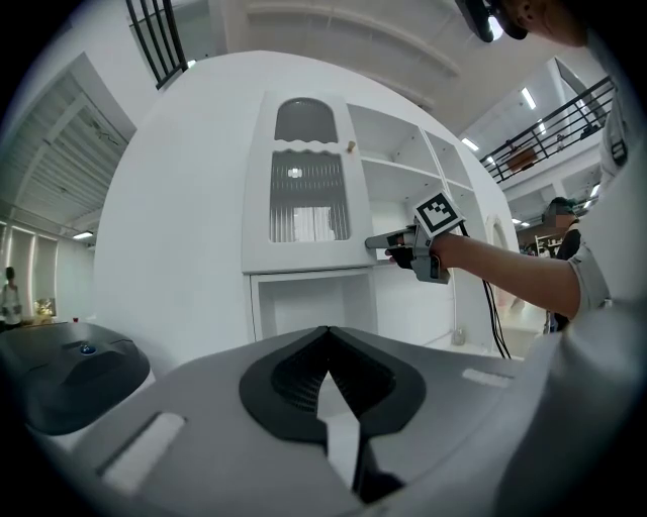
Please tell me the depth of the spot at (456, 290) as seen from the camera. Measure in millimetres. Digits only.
723
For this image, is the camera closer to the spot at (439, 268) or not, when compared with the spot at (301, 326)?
yes
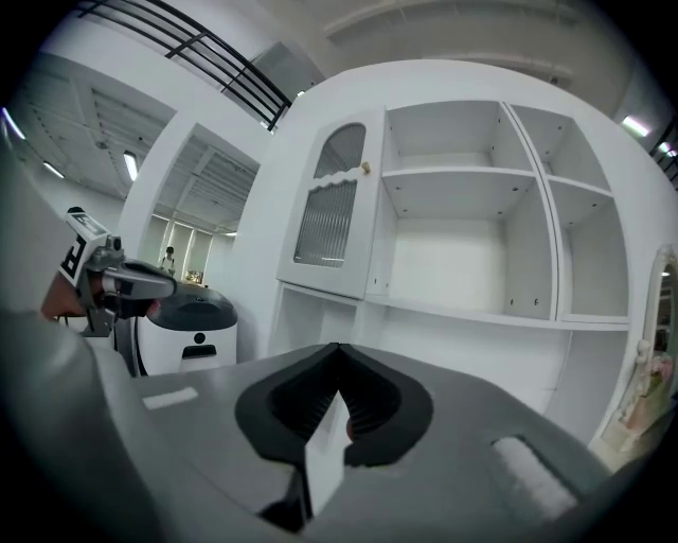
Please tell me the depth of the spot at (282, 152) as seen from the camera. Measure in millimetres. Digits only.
1200
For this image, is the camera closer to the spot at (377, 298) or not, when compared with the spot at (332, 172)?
yes
